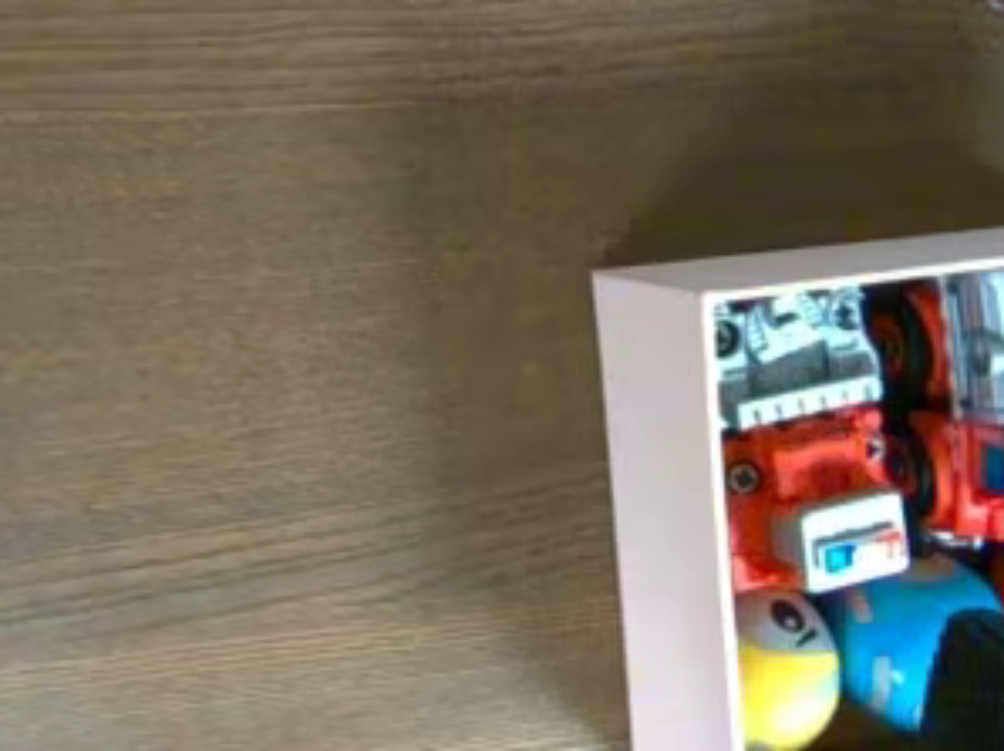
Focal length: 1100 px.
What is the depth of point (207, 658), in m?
0.374
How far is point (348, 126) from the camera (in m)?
0.369
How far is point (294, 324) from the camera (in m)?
0.371
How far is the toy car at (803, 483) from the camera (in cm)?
30.6
